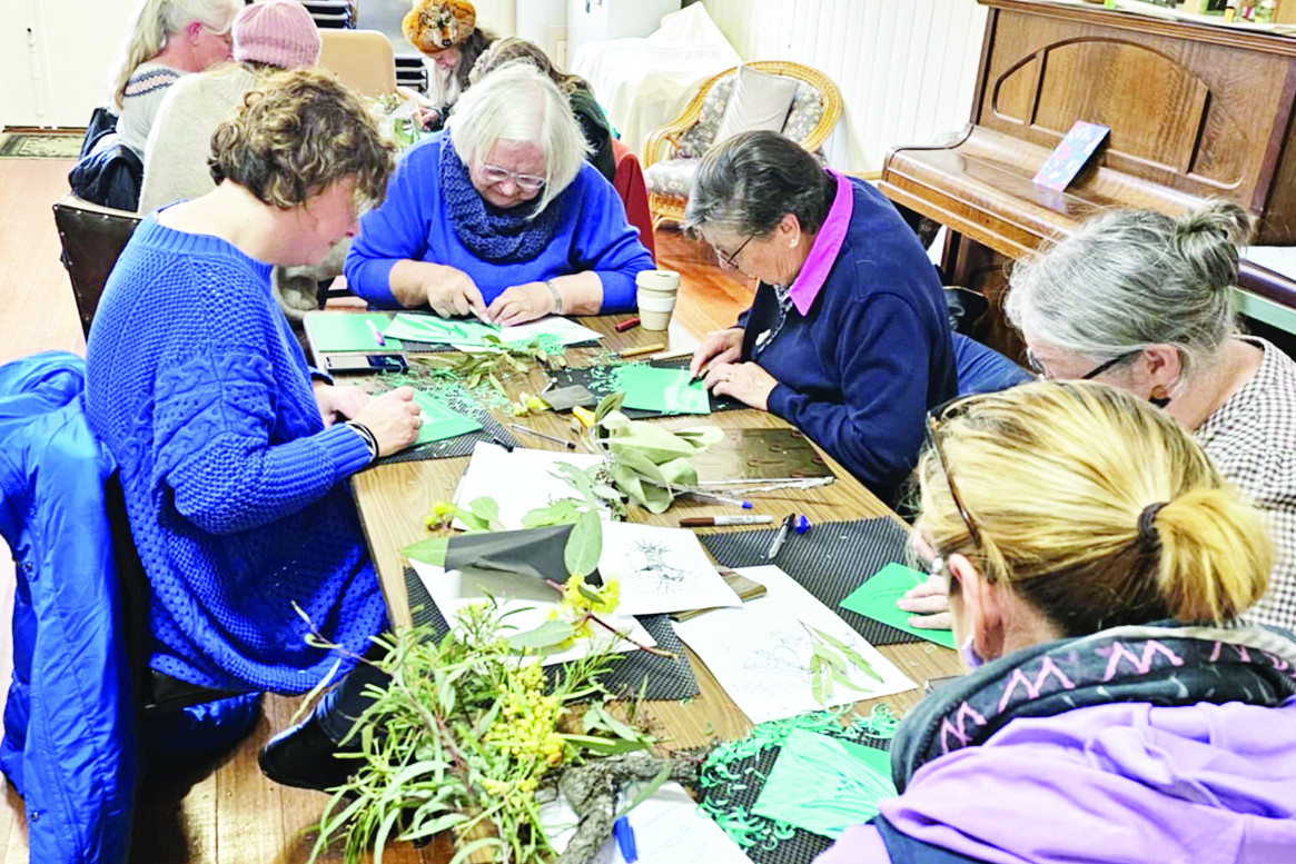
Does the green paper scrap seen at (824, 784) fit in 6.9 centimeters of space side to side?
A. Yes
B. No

B.

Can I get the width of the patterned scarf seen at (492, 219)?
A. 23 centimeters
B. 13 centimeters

A.

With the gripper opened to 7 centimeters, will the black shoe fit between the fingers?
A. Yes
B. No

B.

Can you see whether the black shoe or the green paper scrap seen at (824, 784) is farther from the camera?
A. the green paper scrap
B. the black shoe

B.

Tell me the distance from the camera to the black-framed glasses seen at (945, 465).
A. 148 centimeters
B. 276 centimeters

A.

